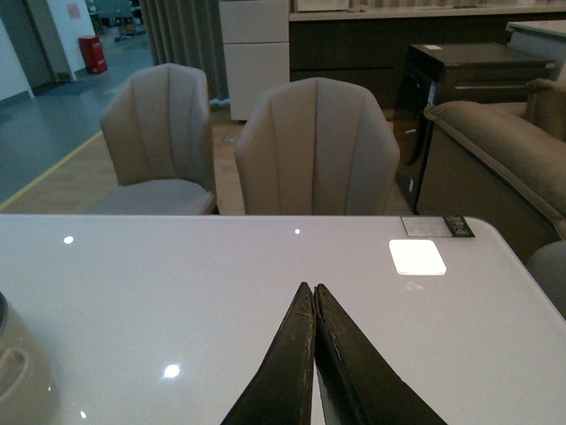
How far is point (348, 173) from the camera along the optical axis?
3.293ft

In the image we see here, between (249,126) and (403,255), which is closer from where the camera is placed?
(403,255)

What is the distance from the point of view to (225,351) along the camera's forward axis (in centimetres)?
50.3

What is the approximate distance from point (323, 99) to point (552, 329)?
0.737 metres

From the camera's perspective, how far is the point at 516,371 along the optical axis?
477 millimetres

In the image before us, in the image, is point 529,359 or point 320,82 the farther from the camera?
point 320,82

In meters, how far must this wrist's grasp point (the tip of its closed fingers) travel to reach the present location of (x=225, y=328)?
0.473

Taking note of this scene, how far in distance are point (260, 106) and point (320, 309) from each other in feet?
3.104

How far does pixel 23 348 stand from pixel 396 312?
503mm

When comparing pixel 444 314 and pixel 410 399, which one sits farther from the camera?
pixel 444 314

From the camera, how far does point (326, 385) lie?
8.0cm

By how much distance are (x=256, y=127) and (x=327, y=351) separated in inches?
36.49

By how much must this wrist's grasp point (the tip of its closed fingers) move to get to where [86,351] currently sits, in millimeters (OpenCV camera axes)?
(-294, 174, 407)

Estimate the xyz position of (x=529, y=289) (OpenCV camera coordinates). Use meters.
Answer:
(0.427, 0.126, 0.605)

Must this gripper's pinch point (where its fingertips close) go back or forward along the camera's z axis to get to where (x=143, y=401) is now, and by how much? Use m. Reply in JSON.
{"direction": "forward", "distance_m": 0.343}

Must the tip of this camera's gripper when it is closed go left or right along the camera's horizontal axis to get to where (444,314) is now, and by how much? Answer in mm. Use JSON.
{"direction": "right", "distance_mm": 251}

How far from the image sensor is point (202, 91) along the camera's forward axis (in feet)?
3.909

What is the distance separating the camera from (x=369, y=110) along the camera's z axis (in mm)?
957

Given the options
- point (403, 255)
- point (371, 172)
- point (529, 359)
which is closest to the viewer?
point (529, 359)

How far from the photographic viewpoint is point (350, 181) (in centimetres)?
100.8

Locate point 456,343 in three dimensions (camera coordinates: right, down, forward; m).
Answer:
(0.256, 0.187, 0.516)

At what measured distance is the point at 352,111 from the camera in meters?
0.972

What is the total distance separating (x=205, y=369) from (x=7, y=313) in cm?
24.1

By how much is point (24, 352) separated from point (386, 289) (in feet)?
1.681

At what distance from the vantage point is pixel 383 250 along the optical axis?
2.306 feet

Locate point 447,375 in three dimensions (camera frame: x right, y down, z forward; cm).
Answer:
(22.1, 21.5, 47.2)

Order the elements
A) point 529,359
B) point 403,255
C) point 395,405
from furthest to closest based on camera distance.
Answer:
point 403,255, point 529,359, point 395,405
